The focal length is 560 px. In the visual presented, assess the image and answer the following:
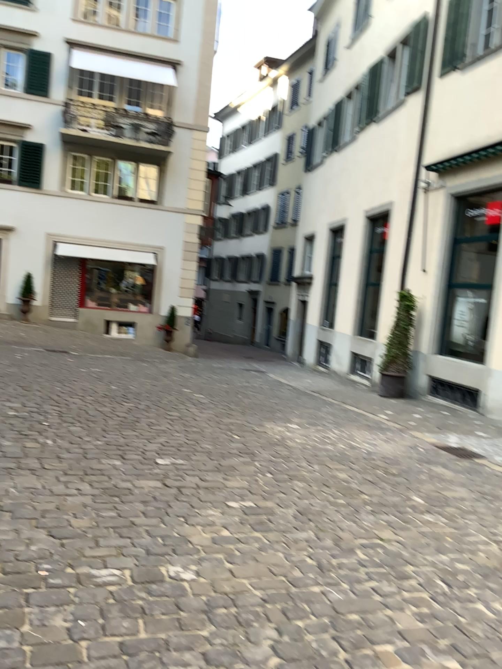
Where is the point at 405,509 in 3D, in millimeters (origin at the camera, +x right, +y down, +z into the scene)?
(1108, 1303, 3984)

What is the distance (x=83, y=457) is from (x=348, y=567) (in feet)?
7.34

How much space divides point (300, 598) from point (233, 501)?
1209 millimetres

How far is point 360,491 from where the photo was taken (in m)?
4.29

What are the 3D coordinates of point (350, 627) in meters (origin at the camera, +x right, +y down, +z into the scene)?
(0.42, 1.27, 2.36)

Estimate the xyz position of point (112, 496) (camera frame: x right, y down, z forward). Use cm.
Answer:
(-87, 107, 351)

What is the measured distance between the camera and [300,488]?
417 cm

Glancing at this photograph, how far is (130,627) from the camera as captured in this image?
7.08 feet

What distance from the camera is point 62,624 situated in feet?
6.94

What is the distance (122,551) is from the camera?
276 centimetres

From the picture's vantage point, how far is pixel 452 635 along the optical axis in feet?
7.87

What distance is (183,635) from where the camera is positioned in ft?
7.09

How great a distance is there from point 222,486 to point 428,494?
1.69m

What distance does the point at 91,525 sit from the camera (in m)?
3.02

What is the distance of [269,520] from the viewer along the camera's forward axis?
3.44 meters
